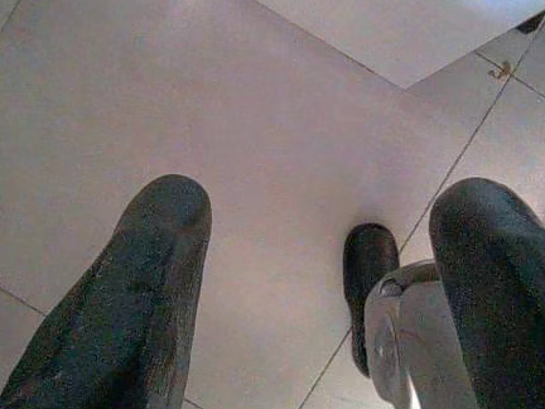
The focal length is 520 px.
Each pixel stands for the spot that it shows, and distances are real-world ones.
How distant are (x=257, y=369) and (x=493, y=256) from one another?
0.614m

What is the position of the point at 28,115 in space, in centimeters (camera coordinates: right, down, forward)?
(-31.0, -11.4, 65.8)

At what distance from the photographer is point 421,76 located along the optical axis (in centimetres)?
52.8

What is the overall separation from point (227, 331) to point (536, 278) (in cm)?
61.2

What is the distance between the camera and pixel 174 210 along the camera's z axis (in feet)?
0.297

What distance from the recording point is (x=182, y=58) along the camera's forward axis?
63.3 centimetres

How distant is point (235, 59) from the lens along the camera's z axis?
62.6 cm

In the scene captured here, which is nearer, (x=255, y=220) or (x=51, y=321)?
(x=51, y=321)

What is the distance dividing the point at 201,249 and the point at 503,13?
0.322 meters

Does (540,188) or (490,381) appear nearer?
(490,381)

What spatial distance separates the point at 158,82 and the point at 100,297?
1.992 ft

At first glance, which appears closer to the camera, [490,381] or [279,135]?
[490,381]

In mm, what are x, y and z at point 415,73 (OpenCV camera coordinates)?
(151, -138, 532)

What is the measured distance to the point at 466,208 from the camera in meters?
0.092

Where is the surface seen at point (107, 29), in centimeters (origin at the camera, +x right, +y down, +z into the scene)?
(-20.6, -21.9, 64.0)

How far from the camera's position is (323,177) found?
0.631 metres

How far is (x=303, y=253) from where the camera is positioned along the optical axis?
0.640 metres

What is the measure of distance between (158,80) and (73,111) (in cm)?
11.6

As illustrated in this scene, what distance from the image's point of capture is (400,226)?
0.630 m

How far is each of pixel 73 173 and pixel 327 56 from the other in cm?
35.0

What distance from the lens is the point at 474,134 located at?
614 mm
